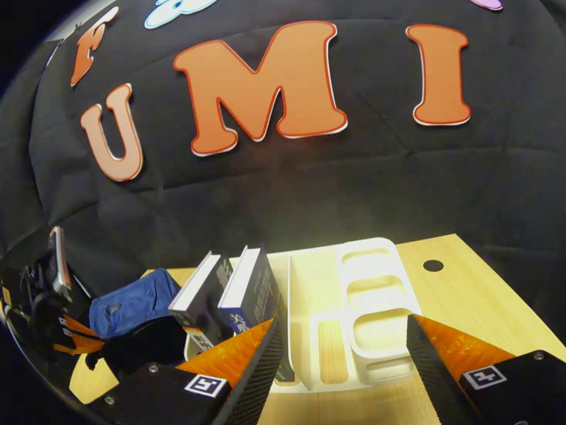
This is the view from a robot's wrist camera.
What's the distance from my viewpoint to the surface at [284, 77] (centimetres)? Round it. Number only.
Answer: 49
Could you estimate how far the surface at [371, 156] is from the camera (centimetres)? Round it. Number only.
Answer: 58
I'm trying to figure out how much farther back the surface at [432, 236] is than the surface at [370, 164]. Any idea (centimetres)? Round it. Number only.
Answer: 10
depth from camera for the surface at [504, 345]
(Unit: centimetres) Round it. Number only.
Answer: 27
